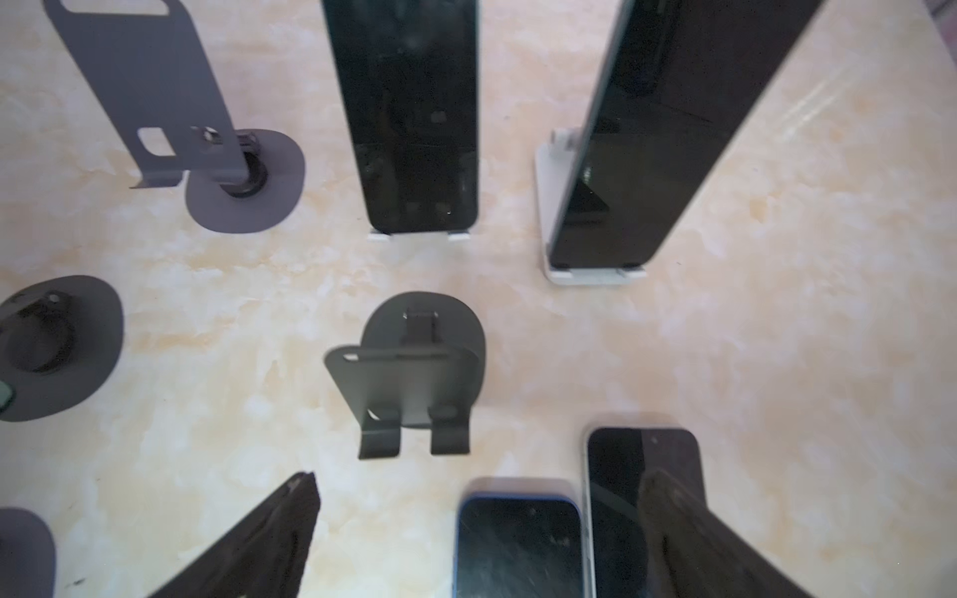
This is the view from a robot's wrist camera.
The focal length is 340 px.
Question: Assuming the stand at (436, 325) stays put, should the phone at (520, 534) be carried down or up in the picture to reach it?
Options: up | down
Answer: up

Question: Gripper to the right of the phone at (520, 534)?
Options: No | Yes
Answer: No

Question: Based on the image, should the gripper go left or right to approach the stand at (436, 325)?
Options: right | left
Answer: left

